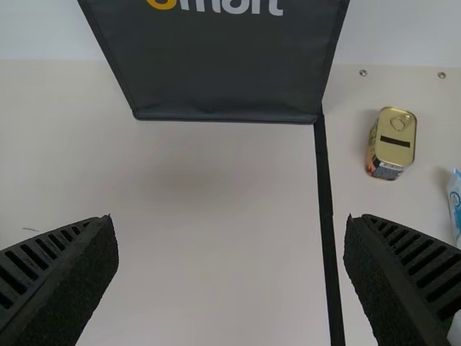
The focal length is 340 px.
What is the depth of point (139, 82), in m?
0.47
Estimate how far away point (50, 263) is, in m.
0.09
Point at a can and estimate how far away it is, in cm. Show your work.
Location: (393, 133)
Opposite edges: (387, 180), (396, 108)
Size in the image = √((396 - 387)² + (180 - 108)²) = 73 px
Physical size ≈ 10.9 cm
Depth = focal length · physical size / size in the image = 340 · 10.9 / 73 = 50.8 cm
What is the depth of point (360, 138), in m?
0.53
